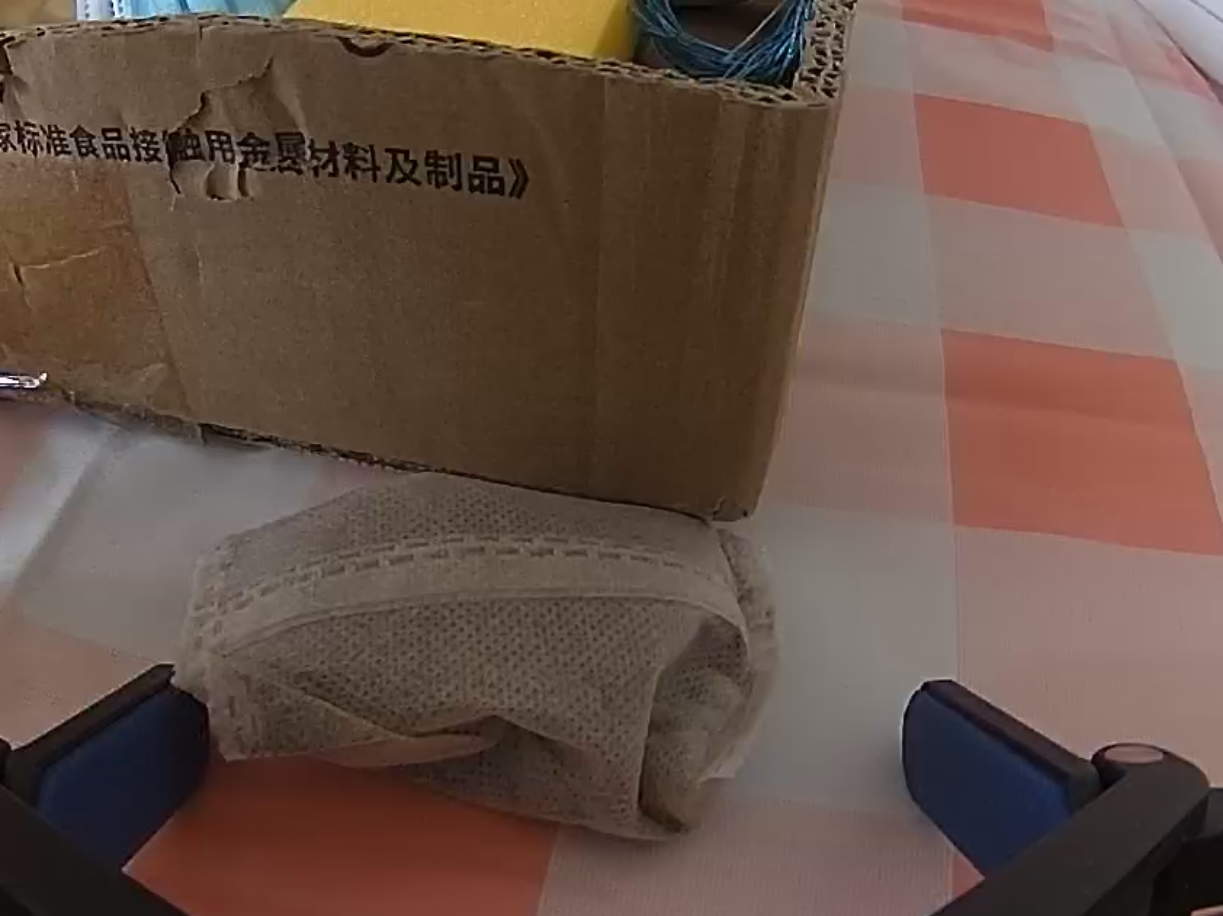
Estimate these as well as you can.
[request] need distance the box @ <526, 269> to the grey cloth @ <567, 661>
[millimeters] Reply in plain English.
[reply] Around 50 mm, point to point.
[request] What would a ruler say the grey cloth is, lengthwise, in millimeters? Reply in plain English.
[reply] It measures roughly 78 mm.
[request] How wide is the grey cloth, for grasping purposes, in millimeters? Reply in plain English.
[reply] 43 mm
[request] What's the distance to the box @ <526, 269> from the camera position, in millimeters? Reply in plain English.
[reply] The camera is 140 mm from the box @ <526, 269>.
